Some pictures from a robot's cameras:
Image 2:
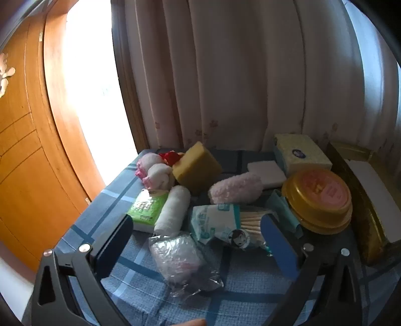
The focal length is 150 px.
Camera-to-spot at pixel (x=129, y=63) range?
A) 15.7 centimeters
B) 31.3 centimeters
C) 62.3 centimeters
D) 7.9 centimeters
B
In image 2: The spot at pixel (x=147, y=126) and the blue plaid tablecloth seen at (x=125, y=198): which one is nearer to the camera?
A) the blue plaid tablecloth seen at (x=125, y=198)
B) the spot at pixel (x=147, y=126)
A
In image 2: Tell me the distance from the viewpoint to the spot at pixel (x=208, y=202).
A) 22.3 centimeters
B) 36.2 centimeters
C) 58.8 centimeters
A
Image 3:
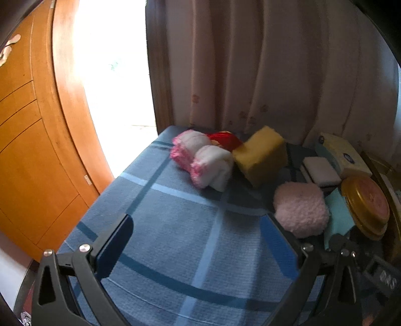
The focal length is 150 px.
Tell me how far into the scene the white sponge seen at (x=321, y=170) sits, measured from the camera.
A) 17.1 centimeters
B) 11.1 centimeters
A
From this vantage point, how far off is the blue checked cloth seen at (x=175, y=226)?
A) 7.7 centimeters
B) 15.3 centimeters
B
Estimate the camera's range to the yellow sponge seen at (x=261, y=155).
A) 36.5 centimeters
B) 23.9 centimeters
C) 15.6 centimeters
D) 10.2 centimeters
C
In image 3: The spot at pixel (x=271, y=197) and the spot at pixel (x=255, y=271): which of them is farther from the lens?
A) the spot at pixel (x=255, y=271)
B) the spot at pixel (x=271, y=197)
B
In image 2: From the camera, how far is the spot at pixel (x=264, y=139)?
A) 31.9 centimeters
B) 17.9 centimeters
A
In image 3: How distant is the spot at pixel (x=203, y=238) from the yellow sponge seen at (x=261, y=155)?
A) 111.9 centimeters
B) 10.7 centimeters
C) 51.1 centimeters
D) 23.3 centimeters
B
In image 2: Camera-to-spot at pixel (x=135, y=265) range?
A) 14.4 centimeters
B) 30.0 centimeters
A
